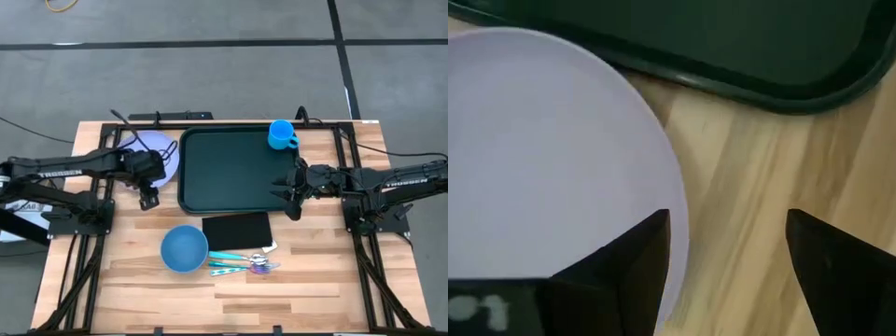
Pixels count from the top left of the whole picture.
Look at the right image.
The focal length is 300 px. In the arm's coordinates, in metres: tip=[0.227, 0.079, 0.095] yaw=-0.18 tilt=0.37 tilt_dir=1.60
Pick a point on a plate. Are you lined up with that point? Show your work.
Plate: pixel (526, 177)
Where the gripper would land: (731, 202)
Offset right in the image ≈ -0.141 m
Offset up in the image ≈ 0.017 m
Image right, in the arm's axes = (cos(yaw), sin(yaw)) = (cos(-0.18), sin(-0.18)) = (0.984, -0.179)
Image up, in the arm's axes = (-sin(yaw), cos(yaw)) = (0.179, 0.984)
Move = offset right · image right + offset up · image up = -0.141 · (0.984, -0.179) + 0.017 · (0.179, 0.984) = (-0.136, 0.042) m
New position = tip + move = (0.227, 0.079) + (-0.136, 0.042) = (0.091, 0.121) m
Distance to move = √((-0.136)² + 0.042²) = 0.142 m
Lined up (within 0.02 m)? 0.142 ≥ 0.02, so no
